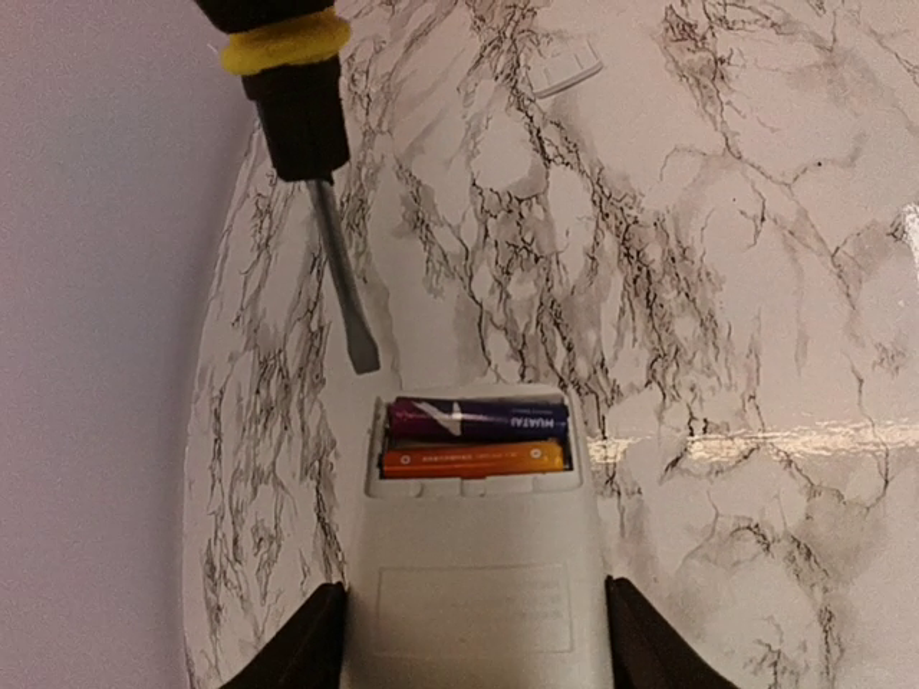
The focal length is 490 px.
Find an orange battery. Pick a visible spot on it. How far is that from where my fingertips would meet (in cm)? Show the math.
Where the fingertips would meet: at (473, 607), depth ~ 9.3 cm
Orange battery: at (514, 458), depth ~ 11.0 cm
Forward = object depth - fingertip depth = 11.0 - 9.3 = 1.7 cm
Right of the fingertips ~ 1.0 cm
Down from the fingertips ~ -2.9 cm
Straight-line distance = sqrt(forward**2 + right**2 + down**2) = sqrt(1.7**2 + 1.0**2 + (-2.9)**2) = 3.5 cm
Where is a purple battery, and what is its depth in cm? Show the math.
Position in the image: (417, 419)
Opposite edges: (388, 418), (567, 425)
Size in the image = sqrt((567 - 388)**2 + (425 - 418)**2) = 179 px
Physical size ~ 4.4 cm
Depth = focal length * physical size / size in the image = 490 * 4.4 / 179 = 12.0 cm
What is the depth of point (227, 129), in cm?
52.8
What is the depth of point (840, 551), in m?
0.146
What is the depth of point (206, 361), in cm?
44.9
